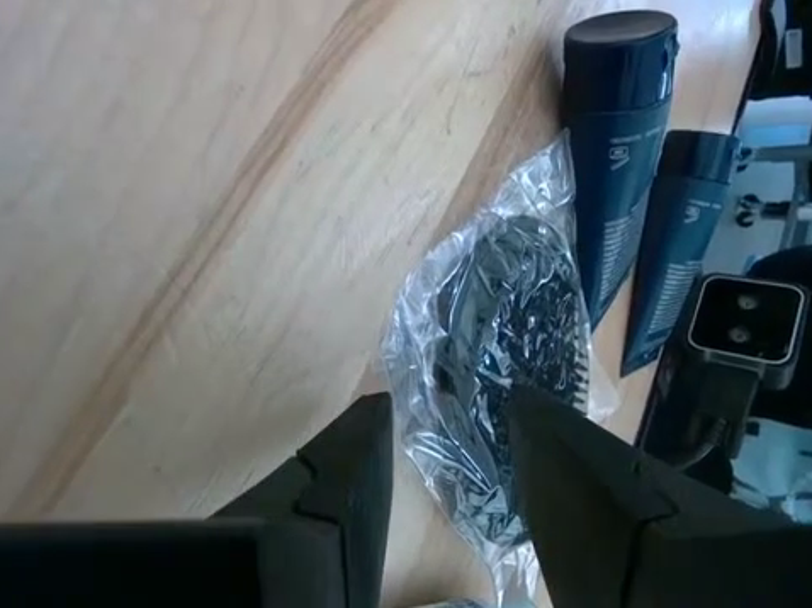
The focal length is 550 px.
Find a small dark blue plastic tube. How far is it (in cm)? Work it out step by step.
Position in the image: (695, 167)
Edge pixels: (641, 367), (705, 132)
Span in the image = sqrt((705 - 641)**2 + (367 - 132)**2) = 244 px
Physical span ~ 10.4 cm
Depth = focal length * physical span / span in the image = 550 * 10.4 / 244 = 23.4 cm
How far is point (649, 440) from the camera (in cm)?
27.7
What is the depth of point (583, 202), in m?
0.175
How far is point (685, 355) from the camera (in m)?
0.273
